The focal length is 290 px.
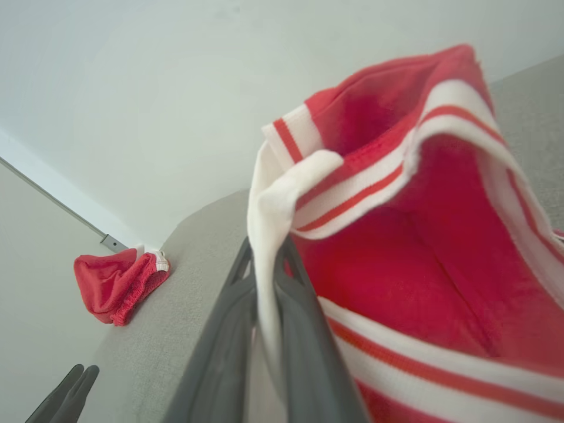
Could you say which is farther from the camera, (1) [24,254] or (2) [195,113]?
(1) [24,254]

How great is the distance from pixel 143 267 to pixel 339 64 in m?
0.484

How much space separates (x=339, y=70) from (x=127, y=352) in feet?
1.900

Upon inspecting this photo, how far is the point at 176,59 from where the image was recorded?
1.983 feet

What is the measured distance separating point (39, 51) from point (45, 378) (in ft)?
3.068

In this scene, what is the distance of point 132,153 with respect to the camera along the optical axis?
2.755ft

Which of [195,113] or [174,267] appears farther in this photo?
[195,113]

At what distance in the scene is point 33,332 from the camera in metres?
0.839

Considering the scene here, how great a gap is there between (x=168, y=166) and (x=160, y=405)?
0.659 m

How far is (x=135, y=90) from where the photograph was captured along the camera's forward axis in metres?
0.689

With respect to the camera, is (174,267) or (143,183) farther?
(143,183)

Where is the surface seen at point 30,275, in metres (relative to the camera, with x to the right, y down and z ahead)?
(-0.811, 0.206, 0.881)

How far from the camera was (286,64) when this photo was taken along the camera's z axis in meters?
0.543

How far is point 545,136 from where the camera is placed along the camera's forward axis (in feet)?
0.737

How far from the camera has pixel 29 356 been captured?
814 millimetres

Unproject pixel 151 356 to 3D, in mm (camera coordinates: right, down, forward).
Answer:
(-172, 192, 361)

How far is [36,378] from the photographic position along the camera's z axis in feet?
2.650
